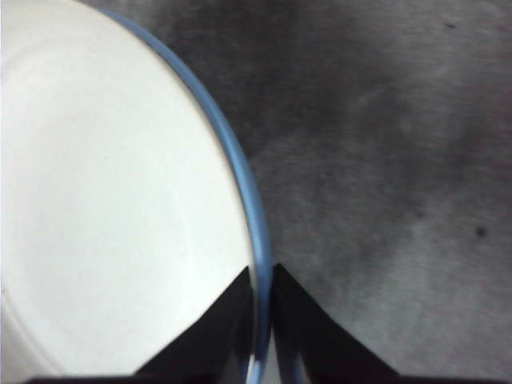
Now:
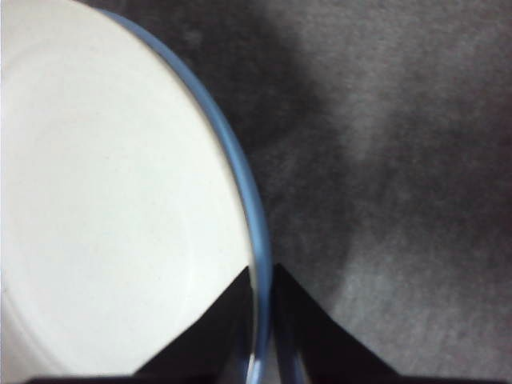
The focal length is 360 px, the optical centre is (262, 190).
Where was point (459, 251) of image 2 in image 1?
[363, 235]
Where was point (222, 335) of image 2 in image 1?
on the gripper
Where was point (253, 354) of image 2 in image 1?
on the gripper
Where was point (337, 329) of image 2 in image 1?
on the gripper
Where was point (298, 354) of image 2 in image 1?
on the gripper
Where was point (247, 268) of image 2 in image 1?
on the gripper
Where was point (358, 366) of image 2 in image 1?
on the gripper
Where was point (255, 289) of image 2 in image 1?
on the gripper
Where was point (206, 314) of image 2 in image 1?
on the gripper
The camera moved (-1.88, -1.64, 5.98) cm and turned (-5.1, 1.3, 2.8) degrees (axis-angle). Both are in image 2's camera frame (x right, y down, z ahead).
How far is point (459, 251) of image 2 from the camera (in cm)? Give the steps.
Match in image 1: (363, 235)
Lens distortion: small
Corrected for the turn = (363, 235) rotated by (5.1, -1.3, -2.8) degrees = (355, 198)
Disparity in x = 355 - 459 = -104 px
Pixels from centre = 355 - 262 = 93 px
Depth = (focal length * move right - pixels from centre * move ahead) / disparity = (360 * (-1.88) - 93 * 5.98) / (-104) = (-676.8 - 556.14) / (-104) = -1232.94 / (-104) = 11.9 cm
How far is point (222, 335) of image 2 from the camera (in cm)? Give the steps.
Match in image 1: it moves with the camera, so can't triangulate
Depth ≈ 7.9 cm
